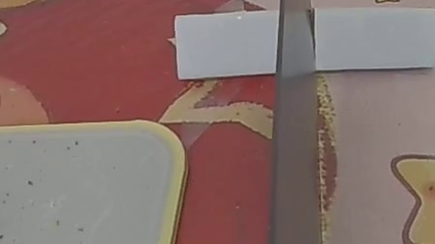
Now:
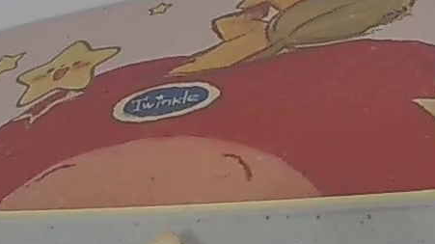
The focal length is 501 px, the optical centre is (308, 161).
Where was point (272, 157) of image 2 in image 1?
[22, 89]
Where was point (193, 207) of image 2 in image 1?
out of view
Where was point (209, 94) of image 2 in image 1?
out of view
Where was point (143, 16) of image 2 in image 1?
out of view
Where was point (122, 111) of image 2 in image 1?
out of view
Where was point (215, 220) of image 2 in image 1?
out of view
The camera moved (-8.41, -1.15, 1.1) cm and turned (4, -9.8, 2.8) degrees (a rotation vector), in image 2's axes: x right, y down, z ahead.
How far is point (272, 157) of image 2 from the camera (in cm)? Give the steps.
Match in image 1: (22, 89)
Lens distortion: too large to triangulate
Depth ≈ 23.6 cm
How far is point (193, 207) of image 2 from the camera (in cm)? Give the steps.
Match in image 1: out of view, so can't triangulate
Depth ≈ 21.6 cm
